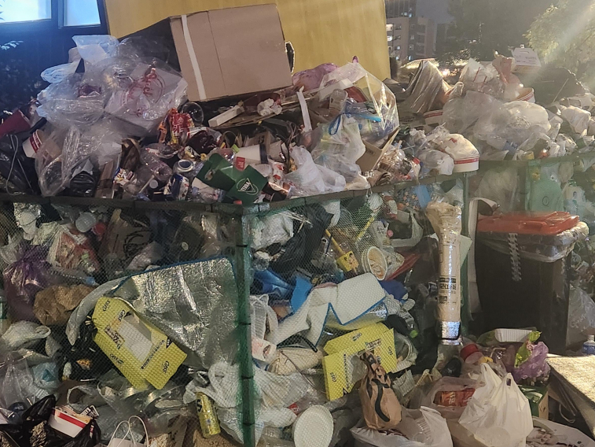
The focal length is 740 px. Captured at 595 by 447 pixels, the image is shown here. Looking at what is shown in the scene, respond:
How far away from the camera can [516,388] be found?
358 cm

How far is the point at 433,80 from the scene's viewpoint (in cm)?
564

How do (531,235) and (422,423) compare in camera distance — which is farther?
(531,235)

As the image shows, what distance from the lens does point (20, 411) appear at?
345cm

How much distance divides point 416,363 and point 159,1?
4.69 meters

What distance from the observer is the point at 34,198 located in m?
3.73

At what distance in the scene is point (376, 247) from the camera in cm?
405

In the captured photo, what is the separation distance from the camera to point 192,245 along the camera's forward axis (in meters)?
3.39

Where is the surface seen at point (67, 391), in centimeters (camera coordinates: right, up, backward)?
(-108, -79, -344)

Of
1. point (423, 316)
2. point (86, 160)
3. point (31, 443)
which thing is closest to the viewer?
point (31, 443)

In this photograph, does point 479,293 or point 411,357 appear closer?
point 411,357

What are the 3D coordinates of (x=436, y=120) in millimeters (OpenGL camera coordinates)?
(1016, 745, -5537)

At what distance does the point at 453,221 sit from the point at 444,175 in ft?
1.43

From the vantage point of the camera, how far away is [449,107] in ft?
17.9

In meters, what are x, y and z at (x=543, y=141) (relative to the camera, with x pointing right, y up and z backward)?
(1.79, 0.59, -5.53)

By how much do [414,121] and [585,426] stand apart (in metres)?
2.50

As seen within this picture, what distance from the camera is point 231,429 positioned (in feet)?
10.5

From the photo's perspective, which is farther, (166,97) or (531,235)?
(531,235)

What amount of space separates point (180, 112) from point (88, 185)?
0.58 m

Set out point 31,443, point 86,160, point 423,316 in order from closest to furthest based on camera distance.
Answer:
point 31,443 → point 86,160 → point 423,316

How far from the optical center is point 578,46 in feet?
62.4

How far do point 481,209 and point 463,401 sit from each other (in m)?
1.89

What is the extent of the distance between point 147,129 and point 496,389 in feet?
6.92
